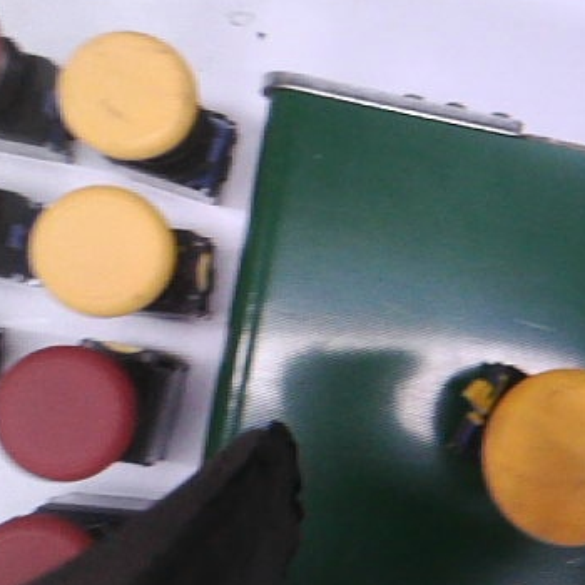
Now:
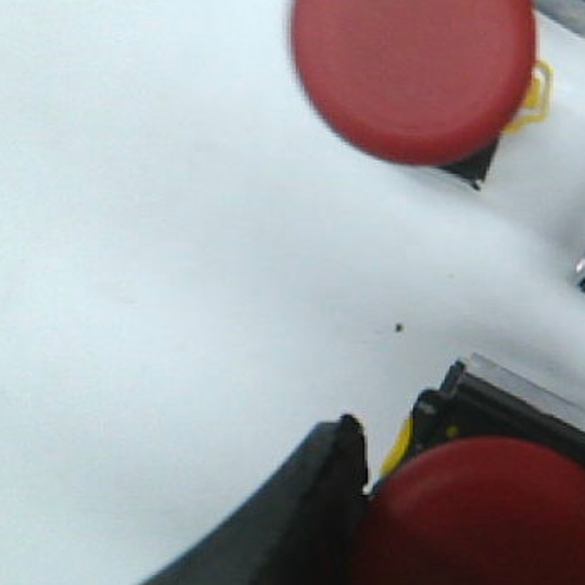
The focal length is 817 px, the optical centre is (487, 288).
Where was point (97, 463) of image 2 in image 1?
out of view
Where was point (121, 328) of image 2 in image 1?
out of view
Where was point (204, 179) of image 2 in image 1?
out of view
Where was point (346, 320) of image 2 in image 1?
out of view
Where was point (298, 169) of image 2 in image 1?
out of view
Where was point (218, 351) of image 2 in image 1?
out of view
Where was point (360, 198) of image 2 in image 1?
out of view
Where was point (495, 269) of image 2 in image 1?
hidden
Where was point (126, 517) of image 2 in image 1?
out of view
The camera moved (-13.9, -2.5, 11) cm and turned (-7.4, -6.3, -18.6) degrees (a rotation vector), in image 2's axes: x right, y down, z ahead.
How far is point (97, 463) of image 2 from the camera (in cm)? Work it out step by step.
Same point in image 1: out of view, so can't triangulate
Depth ≈ 20.3 cm
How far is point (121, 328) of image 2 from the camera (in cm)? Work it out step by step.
Same point in image 1: out of view, so can't triangulate
Depth ≈ 20.1 cm
